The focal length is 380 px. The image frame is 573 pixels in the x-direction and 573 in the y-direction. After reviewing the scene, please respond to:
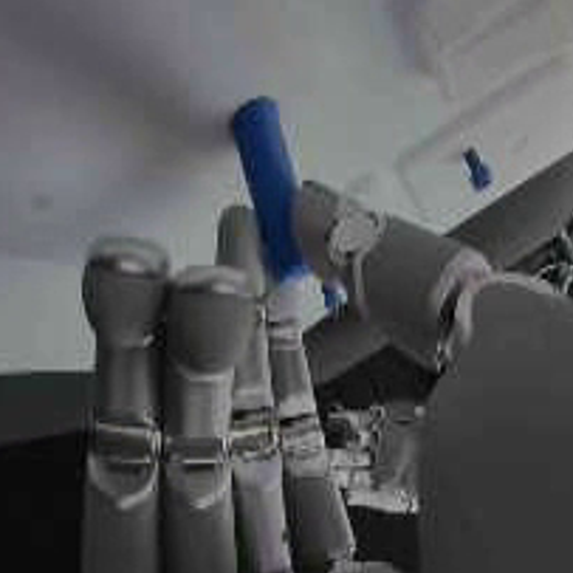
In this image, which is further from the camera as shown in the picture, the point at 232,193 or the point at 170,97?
the point at 232,193

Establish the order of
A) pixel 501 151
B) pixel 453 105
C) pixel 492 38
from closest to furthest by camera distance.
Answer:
pixel 492 38 < pixel 453 105 < pixel 501 151

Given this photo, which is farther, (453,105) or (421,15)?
(453,105)

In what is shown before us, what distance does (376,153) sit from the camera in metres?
0.192

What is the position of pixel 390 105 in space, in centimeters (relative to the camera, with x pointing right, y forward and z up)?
(4.6, 16.5, 6.8)

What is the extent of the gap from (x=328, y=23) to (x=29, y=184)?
106 mm

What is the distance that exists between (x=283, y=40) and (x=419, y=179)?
5.43 inches

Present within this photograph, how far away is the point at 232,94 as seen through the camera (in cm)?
12.5

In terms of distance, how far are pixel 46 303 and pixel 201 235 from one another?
79 mm

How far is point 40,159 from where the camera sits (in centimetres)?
10.6

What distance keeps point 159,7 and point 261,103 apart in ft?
0.140

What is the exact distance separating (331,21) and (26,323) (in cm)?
16.9

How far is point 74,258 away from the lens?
152 mm

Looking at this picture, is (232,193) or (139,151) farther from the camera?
(232,193)

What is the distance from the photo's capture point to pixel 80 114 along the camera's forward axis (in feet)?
0.338

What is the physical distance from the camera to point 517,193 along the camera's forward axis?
33.4 cm

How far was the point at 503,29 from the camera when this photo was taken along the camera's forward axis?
0.140 m

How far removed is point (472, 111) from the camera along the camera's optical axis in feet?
0.609

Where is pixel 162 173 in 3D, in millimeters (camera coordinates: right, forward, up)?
(-47, 141, 34)

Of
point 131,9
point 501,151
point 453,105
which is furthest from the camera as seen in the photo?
point 501,151

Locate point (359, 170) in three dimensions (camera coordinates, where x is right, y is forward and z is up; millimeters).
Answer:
(38, 198, 50)

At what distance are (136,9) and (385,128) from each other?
0.125 metres

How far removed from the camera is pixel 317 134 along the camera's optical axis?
0.164 m
